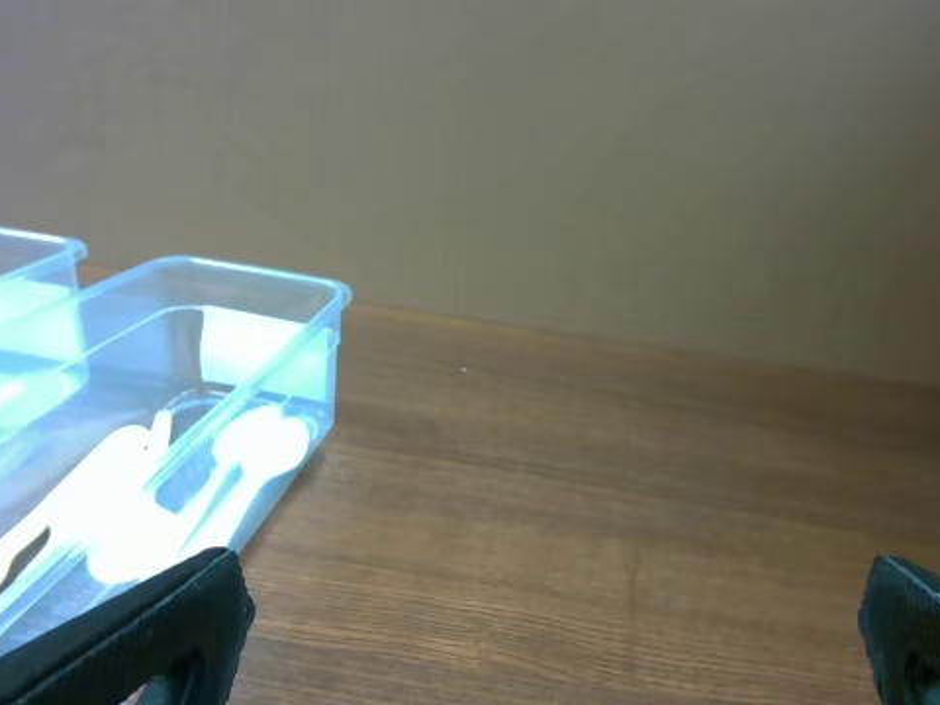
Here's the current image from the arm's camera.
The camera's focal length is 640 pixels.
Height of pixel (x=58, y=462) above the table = 0 mm
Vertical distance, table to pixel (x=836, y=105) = 248 mm
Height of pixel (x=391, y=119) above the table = 178 mm
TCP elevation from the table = 187 mm
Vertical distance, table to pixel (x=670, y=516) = 0 mm
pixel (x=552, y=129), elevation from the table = 191 mm
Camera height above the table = 259 mm
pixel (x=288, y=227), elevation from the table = 66 mm
